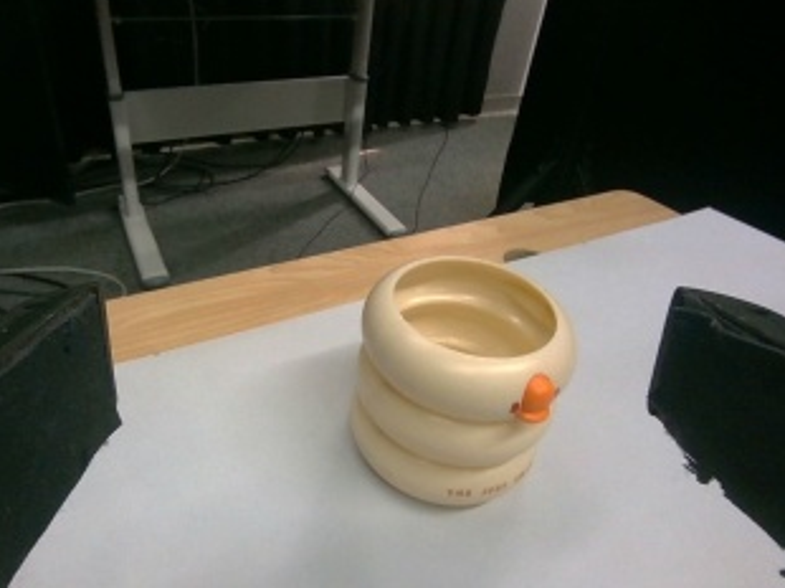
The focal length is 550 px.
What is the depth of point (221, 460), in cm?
29.7
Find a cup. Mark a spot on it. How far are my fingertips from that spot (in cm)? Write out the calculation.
Where the fingertips would meet: at (379, 316), depth ~ 11.2 cm
Cup: at (464, 381), depth ~ 23.2 cm
Forward = object depth - fingertip depth = 23.2 - 11.2 = 12.0 cm
Right of the fingertips ~ 4.8 cm
Down from the fingertips ~ 3.5 cm
Straight-line distance = sqrt(forward**2 + right**2 + down**2) = sqrt(12.0**2 + 4.8**2 + 3.5**2) = 13.4 cm
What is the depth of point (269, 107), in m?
1.70
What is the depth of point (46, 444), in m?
0.07
